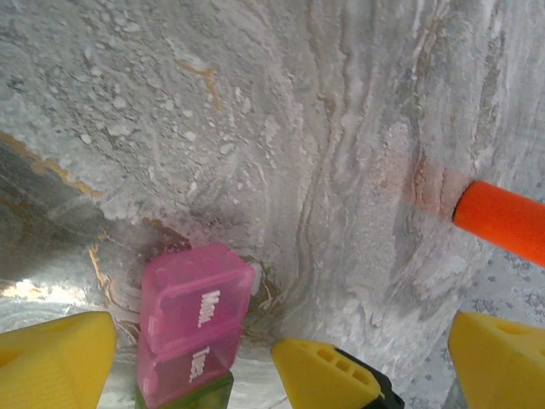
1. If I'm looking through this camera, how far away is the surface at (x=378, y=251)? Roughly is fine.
approximately 26 cm
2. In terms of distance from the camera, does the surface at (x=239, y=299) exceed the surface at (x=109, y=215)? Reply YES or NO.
YES
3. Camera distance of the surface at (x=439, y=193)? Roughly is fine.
approximately 29 cm
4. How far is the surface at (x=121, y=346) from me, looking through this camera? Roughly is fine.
approximately 13 cm
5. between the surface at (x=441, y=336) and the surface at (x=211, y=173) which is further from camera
the surface at (x=441, y=336)
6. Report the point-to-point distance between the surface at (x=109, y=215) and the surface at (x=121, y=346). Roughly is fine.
approximately 6 cm
